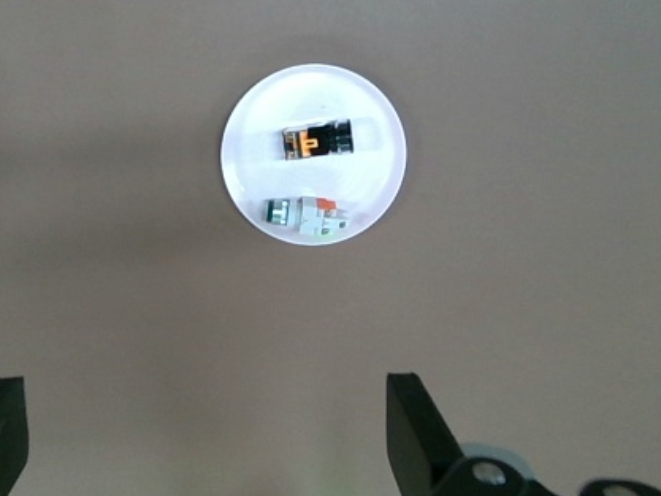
The real-world width of the plate at 311,94 is close to 7 inches.
Along the camera's viewing axis, the plate at 311,94 is 24 inches out.
